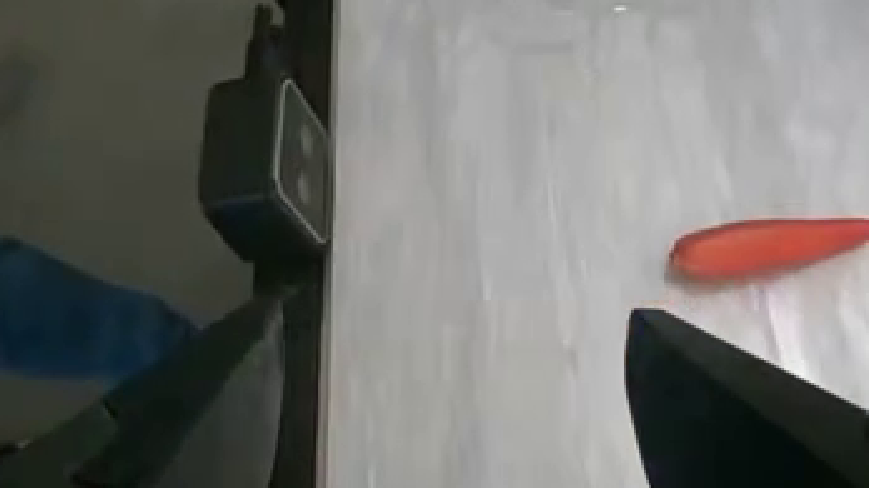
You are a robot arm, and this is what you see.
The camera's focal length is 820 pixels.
1. What is the separation between the fingertips and the red chili (inches)?
I estimate 6.3 in.
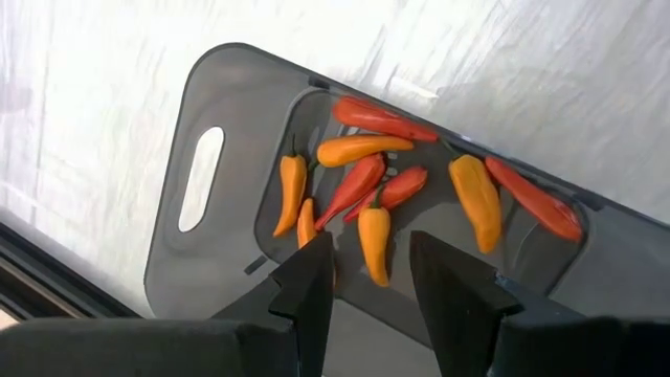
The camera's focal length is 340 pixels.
2. What is the separation between the fingertips and the dark grey tray at pixel (209, 115) (inches)?
I estimate 6.3 in.
